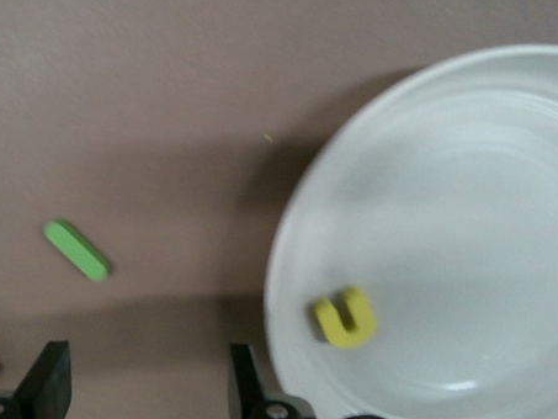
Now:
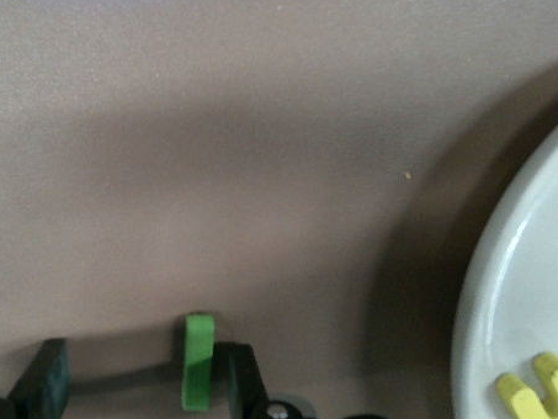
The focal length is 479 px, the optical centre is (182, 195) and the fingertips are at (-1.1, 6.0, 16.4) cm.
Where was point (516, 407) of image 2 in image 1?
[323, 320]
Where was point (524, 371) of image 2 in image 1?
[335, 298]
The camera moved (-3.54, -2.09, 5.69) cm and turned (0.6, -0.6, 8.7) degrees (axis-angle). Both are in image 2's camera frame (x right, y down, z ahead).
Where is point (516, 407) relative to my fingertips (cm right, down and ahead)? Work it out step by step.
Match in image 1: (323, 320)
Lens distortion: small
With the camera's turn undone = (323, 320) rotated by (-0.6, 0.6, -8.7) degrees = (347, 302)
Shift in x = 347 - 516 = -169 px
Pixels from centre = 347 - 182 = 165 px
Depth = (focal length · move right - pixels from centre · move ahead) / shift = (479 · (-3.54) - 165 · 5.69) / (-169) = (-1695.66 - 938.85) / (-169) = -2634.51 / (-169) = 15.6 cm
Right of the camera ≈ 11.0 cm
Down from the camera ≈ 7.0 cm
From the fingertips = (right, down, depth) - fingertips = (11.0, 7.0, 15.6) - (-1.1, 6.0, 16.4) = (12.1, 1.0, -0.8) cm
Would the fingertips close on that exact spot? no
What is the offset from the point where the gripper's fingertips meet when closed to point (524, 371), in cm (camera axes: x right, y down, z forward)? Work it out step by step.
Match in image 1: (335, 298)
Lens distortion: small
With the camera's turn undone = (335, 298) rotated by (-0.6, 0.6, -8.7) degrees = (355, 279)
Shift in x = 355 - 524 = -169 px
Pixels from centre = 355 - 182 = 173 px
Depth = (focal length · move right - pixels from centre · move ahead) / shift = (479 · (-3.54) - 173 · 5.69) / (-169) = (-1695.66 - 984.37) / (-169) = -2680.03 / (-169) = 15.9 cm
Right of the camera ≈ 11.5 cm
Down from the camera ≈ 5.9 cm
From the fingertips = (right, down, depth) - fingertips = (11.5, 5.9, 15.9) - (-1.1, 6.0, 16.4) = (12.6, -0.1, -0.5) cm
Would the fingertips close on that exact spot? no
